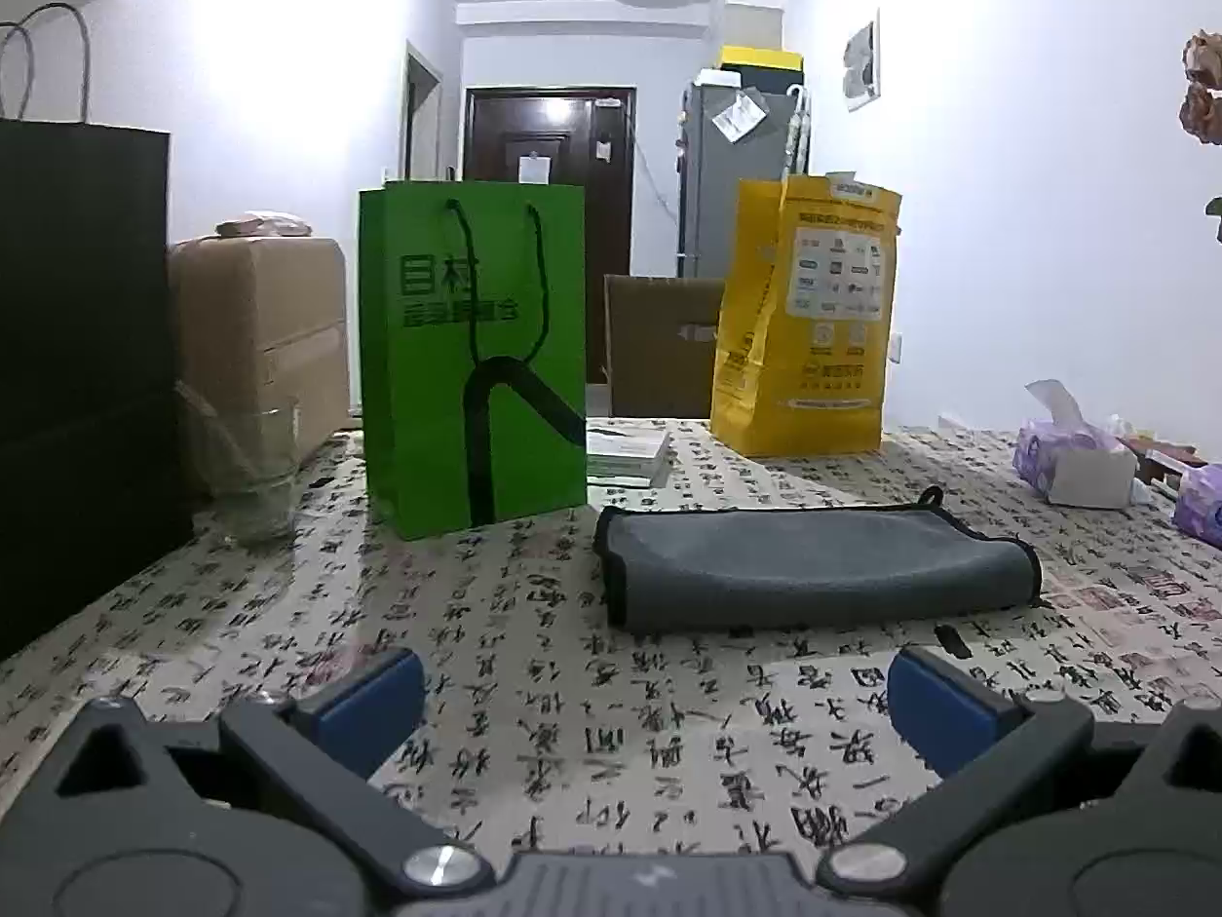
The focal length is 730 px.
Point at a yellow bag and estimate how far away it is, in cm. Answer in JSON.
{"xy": [810, 285], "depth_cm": 72.2}
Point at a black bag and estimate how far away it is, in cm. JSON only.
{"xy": [30, 435], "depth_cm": 32.4}
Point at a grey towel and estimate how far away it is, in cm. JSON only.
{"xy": [821, 566], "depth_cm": 46.9}
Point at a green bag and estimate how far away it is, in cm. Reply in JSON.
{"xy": [469, 272], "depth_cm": 51.4}
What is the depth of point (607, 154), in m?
4.533
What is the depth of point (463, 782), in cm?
28.5
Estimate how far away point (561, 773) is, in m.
0.296
